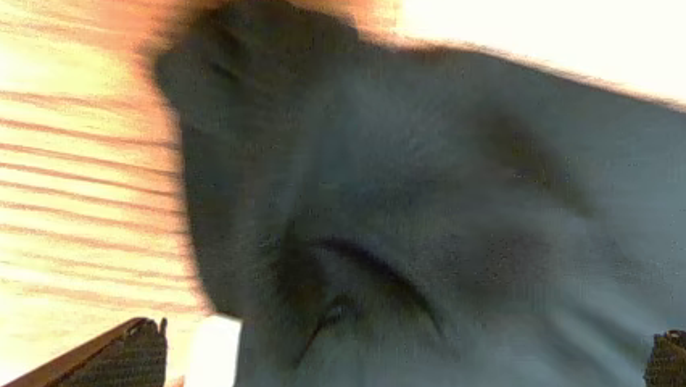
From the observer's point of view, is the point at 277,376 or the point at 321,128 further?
the point at 277,376

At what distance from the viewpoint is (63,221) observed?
0.575ft

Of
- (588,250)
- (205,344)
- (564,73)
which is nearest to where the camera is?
(564,73)

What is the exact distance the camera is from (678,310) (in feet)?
0.528

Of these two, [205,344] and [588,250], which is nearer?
[588,250]

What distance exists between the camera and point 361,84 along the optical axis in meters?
0.142

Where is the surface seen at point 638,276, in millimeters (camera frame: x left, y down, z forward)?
(-94, 27, 158)

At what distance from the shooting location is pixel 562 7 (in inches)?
5.01

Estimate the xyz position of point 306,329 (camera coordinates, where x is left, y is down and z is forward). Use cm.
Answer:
(1.1, 4.3, 17.2)

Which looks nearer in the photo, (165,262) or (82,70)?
(82,70)

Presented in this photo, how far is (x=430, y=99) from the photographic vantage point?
0.142 meters

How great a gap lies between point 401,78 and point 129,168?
8.5 cm

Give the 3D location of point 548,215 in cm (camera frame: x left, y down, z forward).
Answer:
(-6.2, 0.7, 15.2)

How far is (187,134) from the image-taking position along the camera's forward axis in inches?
6.10

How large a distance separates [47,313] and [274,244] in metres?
0.087

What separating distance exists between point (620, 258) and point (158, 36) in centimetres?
15.1

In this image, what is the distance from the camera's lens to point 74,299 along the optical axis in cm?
18.8

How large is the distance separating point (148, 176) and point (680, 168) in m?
0.157

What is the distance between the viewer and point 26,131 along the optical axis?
0.163 metres

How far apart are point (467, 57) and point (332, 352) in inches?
4.06

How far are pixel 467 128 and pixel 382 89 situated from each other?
2.6 centimetres

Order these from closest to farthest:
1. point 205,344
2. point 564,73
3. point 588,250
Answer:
point 564,73
point 588,250
point 205,344

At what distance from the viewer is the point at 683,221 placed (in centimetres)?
14.8
